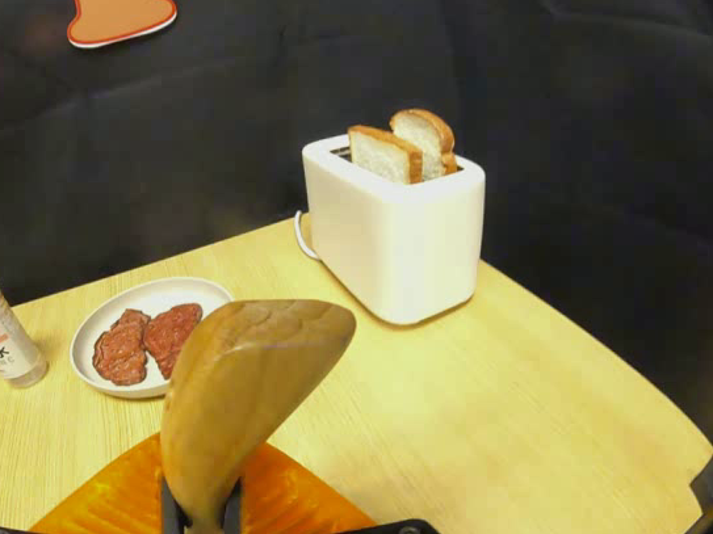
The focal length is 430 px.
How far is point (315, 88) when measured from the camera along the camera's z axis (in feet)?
2.091

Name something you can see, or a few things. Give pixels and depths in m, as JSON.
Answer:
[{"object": "wooden spoon", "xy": [246, 394], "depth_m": 0.079}, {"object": "tabletop", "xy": [508, 420], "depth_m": 0.330}]

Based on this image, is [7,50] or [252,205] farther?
[252,205]

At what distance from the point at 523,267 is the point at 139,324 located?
70.1cm

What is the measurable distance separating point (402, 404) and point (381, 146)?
264mm

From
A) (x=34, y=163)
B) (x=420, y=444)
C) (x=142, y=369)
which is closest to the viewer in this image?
(x=420, y=444)

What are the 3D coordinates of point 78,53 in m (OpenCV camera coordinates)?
(-0.361, -0.349, 0.425)

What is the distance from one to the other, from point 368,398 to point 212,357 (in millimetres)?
317

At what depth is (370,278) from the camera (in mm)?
428

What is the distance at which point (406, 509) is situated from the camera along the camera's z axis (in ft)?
0.878

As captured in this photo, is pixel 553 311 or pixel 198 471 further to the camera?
pixel 553 311

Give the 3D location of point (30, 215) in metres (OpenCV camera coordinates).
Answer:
(-0.491, -0.087, 0.503)

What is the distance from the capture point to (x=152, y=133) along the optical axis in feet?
1.795

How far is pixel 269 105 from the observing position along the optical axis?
0.617 meters

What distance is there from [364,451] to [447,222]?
0.228 m

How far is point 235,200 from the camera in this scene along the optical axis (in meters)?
0.672

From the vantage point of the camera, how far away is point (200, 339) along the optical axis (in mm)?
84

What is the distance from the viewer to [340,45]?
2.020 feet
